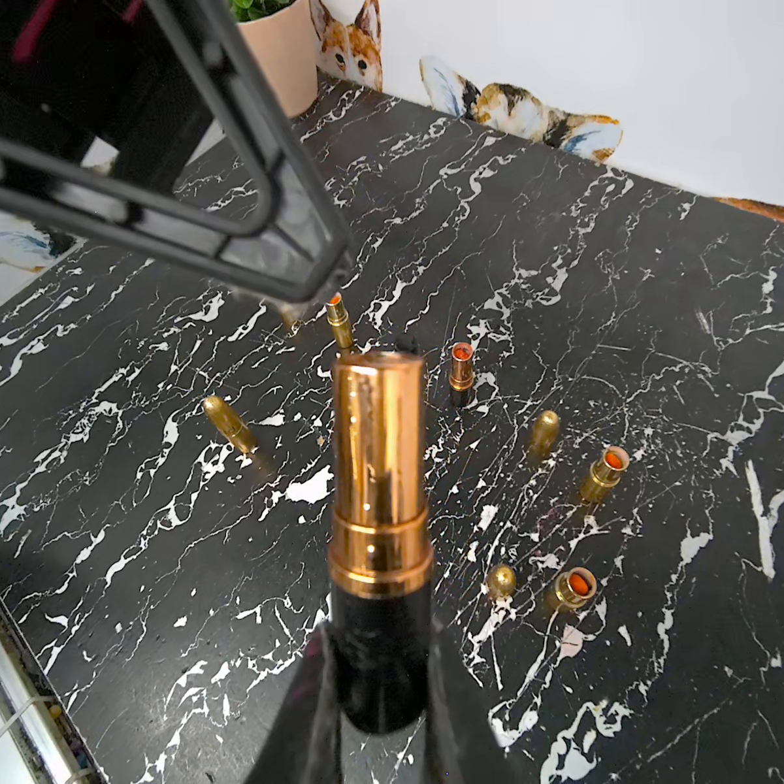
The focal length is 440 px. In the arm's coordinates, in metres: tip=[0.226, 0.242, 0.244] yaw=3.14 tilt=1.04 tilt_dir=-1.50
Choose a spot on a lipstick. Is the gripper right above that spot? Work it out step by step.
Lipstick: pixel (381, 476)
Going straight down, the gripper lands at: (390, 647)
Error right in the picture: about 0.003 m
Error up in the picture: about 0.019 m
Picture right, in the arm's axes = (cos(yaw), sin(yaw)) = (cos(3.14), sin(3.14)) = (-1.000, 0.002)
Picture up, in the arm's axes = (-sin(yaw), cos(yaw)) = (-0.002, -1.000)
Move = error right * picture right + error up * picture up = 0.003 * (-1.000, 0.002) + 0.019 * (-0.002, -1.000) = (-0.003, -0.019) m
Goal = tip + move = (0.226, 0.242) + (-0.003, -0.019) = (0.223, 0.223) m
Length of the move = sqrt((-0.003)^2 + (-0.019)^2) = 0.019 m
Lined up (within 0.02 m)? 0.019 < 0.02, so yes
